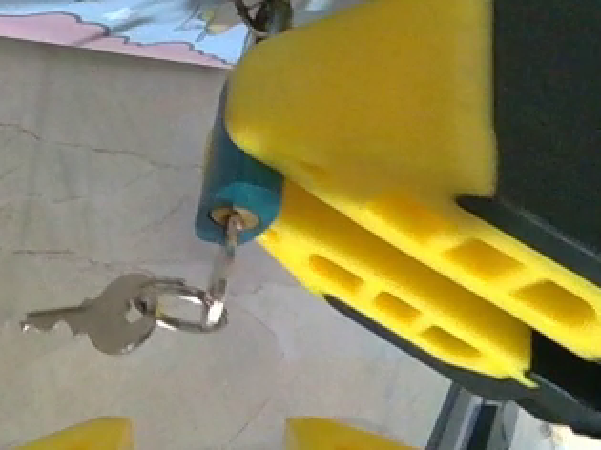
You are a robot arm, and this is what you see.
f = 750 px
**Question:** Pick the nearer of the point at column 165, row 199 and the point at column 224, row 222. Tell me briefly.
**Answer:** The point at column 224, row 222 is closer to the camera.

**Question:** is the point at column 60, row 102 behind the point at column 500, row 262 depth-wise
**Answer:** yep

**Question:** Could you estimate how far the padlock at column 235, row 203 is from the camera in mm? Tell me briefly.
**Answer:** It's roughly 111 mm from the lens.

